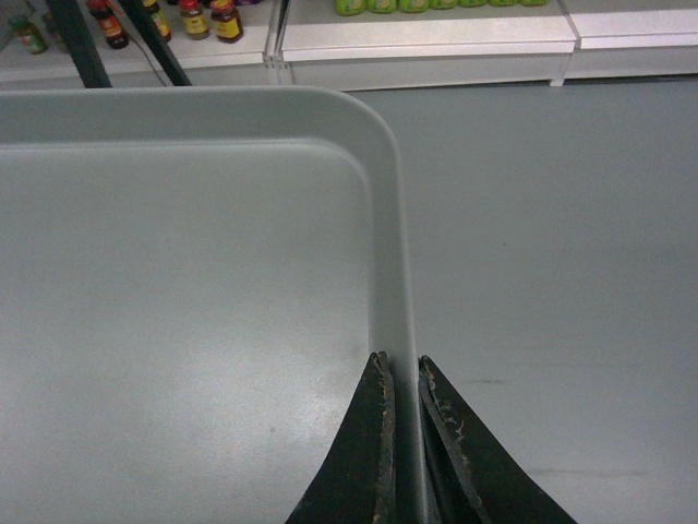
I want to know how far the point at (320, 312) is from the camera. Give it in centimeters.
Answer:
Maybe 11.6 centimeters.
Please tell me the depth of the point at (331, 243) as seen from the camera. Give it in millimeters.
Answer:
About 130 millimeters.
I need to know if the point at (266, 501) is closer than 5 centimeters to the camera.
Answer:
no
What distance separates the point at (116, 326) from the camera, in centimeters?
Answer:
11.2 centimeters or so.
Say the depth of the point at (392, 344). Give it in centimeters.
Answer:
About 8.8 centimeters from the camera.
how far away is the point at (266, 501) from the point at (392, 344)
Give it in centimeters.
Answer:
Just about 4.5 centimeters.
